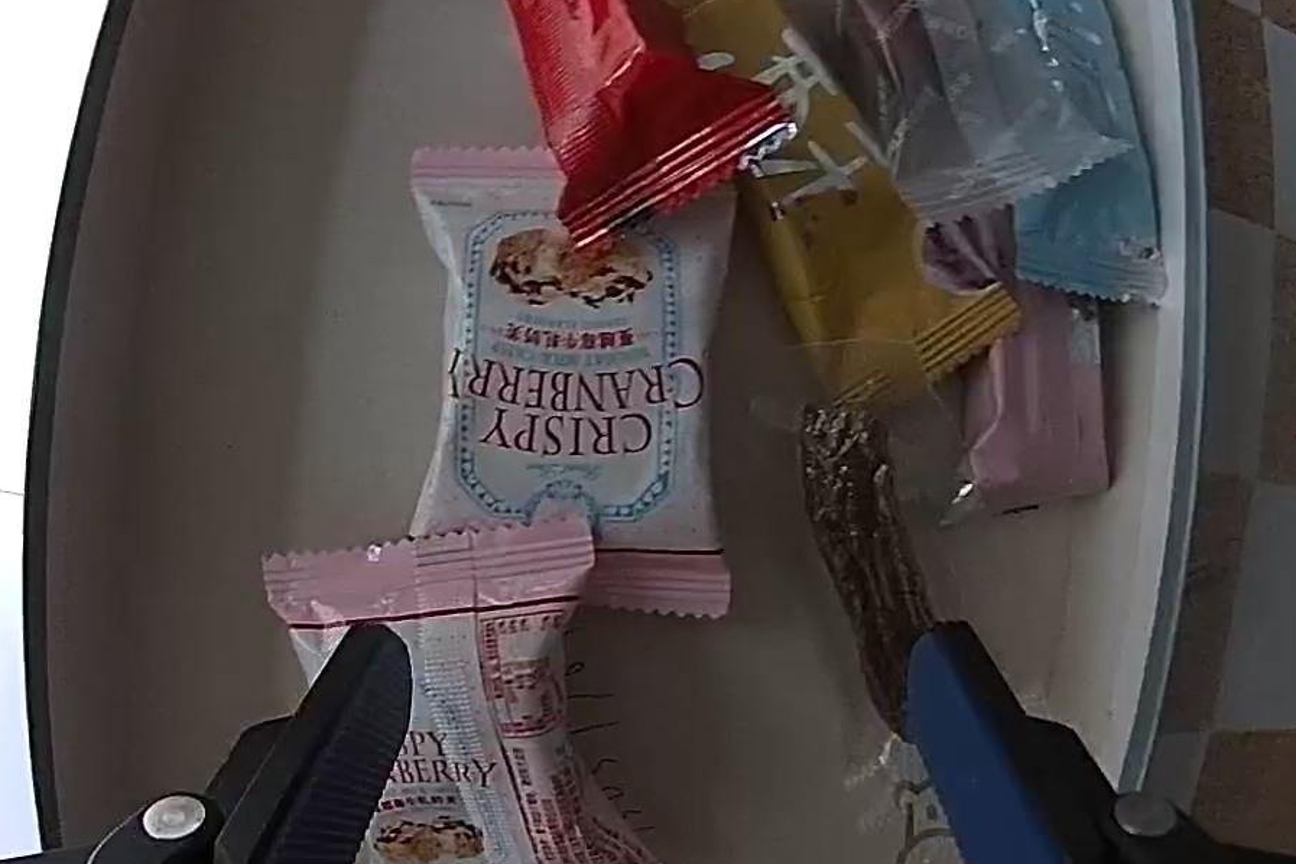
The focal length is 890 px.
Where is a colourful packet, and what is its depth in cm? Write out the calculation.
Location: (578, 354)
Edges: (446, 380), (707, 383)
Size in pixels = √((707 - 446)² + (383 - 380)²) = 261 px
Physical size ≈ 4.4 cm
Distance = focal length · physical size / size in pixels = 890 · 4.4 / 261 = 15.0 cm
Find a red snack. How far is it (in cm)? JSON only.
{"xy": [643, 132], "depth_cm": 13.8}
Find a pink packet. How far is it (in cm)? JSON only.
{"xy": [490, 824], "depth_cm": 14.5}
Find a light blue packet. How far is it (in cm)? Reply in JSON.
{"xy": [1084, 236], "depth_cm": 16.1}
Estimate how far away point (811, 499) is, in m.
0.166
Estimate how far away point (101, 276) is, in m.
0.139
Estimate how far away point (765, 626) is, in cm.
17.2
